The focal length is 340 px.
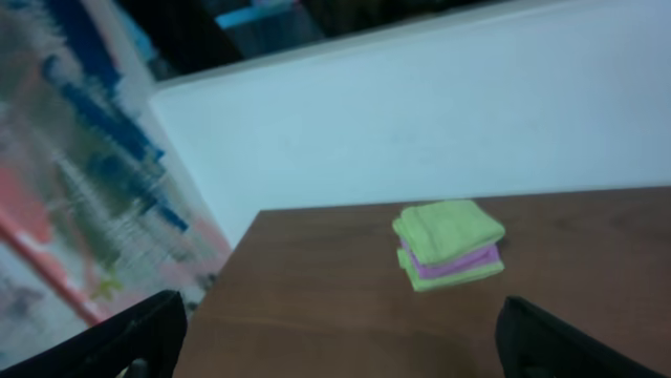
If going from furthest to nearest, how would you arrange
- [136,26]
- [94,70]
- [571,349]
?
[136,26]
[94,70]
[571,349]

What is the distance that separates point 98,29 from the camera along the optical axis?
78.9 cm

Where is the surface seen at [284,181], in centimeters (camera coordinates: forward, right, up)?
(91.8, -14.3, 2.2)

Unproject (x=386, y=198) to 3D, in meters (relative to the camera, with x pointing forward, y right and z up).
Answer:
(0.865, 0.122, -0.024)

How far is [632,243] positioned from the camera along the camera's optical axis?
0.58 m

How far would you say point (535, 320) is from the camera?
7.8 centimetres

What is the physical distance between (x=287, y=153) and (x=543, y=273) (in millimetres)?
605

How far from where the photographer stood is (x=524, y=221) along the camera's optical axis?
2.236 feet

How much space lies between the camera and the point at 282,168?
2.937 feet

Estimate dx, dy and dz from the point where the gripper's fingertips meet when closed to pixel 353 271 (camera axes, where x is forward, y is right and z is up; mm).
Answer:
(597, 33, -133)

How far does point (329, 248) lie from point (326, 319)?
0.19m

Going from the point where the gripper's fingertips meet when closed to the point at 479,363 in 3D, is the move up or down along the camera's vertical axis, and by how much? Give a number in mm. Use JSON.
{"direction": "down", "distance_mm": 215}

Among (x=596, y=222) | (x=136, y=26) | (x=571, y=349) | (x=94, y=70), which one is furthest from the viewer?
(x=136, y=26)

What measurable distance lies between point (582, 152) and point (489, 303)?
38.4 centimetres

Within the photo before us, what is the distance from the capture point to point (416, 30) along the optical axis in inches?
25.41

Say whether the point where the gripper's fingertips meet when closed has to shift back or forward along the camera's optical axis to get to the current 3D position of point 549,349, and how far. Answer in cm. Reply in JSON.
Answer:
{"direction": "back", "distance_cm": 2.4}

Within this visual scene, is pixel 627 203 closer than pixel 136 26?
Yes

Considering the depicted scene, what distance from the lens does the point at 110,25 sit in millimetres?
812

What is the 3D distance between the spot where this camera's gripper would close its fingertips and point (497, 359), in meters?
0.49

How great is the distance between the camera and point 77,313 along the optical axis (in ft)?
2.47

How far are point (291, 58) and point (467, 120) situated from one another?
39.5cm

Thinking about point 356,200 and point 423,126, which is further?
point 356,200

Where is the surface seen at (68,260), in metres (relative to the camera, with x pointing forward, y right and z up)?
(0.746, -0.597, -0.158)

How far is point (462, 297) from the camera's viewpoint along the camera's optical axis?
0.58 metres

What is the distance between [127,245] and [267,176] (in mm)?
396

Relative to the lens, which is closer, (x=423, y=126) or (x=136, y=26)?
(x=423, y=126)

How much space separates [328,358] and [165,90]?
29.28 inches
